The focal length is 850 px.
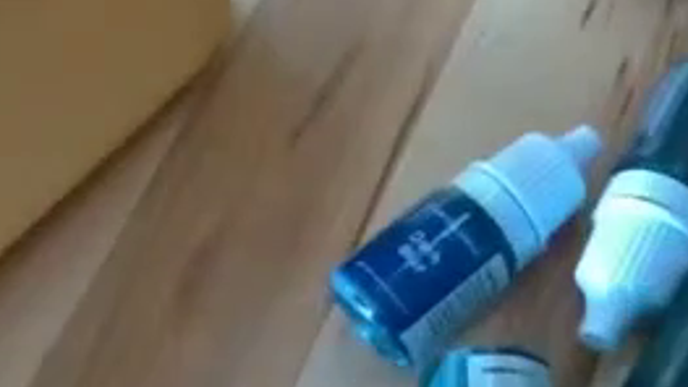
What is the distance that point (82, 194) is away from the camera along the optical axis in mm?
164

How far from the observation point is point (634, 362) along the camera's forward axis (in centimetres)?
12.2

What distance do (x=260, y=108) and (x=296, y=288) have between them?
0.132ft

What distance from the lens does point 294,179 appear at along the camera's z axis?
15.6 cm

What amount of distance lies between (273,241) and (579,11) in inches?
2.86

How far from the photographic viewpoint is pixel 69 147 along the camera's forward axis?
15.1cm

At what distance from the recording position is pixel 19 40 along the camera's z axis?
0.130 m

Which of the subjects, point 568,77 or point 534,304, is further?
point 568,77

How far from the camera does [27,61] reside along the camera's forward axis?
0.133 metres

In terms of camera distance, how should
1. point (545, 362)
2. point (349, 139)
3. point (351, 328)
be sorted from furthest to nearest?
point (349, 139)
point (351, 328)
point (545, 362)

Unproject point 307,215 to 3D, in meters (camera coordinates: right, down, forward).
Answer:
(-0.006, 0.004, 0.151)

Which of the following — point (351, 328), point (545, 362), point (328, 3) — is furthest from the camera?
point (328, 3)

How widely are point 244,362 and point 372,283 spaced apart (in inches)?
1.17

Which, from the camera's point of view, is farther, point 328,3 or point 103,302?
point 328,3

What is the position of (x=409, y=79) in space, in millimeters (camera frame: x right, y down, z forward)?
(13, -21, 163)

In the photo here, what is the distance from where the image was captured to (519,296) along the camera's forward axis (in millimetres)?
132

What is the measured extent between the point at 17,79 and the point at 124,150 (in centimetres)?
3.6

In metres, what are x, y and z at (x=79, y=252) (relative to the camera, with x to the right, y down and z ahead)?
(-0.047, 0.011, 0.157)

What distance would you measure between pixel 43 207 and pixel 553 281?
0.292ft

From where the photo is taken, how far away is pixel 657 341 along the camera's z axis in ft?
0.365

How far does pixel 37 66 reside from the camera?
135 mm
